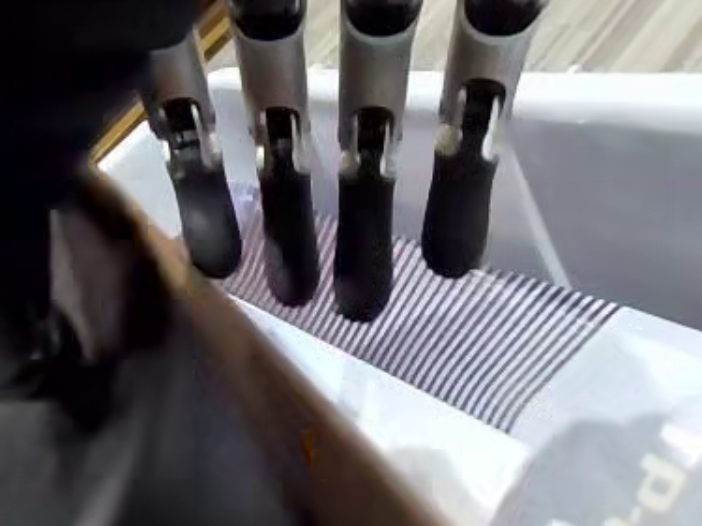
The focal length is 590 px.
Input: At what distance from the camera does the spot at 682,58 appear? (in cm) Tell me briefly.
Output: That's 83.5 cm.
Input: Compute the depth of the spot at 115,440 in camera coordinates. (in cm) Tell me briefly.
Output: Roughly 10.1 cm from the viewpoint.
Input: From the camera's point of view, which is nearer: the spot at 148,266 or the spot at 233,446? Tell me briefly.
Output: The spot at 233,446, I think.
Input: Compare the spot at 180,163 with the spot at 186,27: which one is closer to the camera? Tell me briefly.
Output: Should be the spot at 186,27.
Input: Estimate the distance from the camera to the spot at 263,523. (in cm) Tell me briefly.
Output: Around 10.0 cm.
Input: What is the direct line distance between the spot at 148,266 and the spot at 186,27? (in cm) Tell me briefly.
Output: My estimate is 6.4 cm.
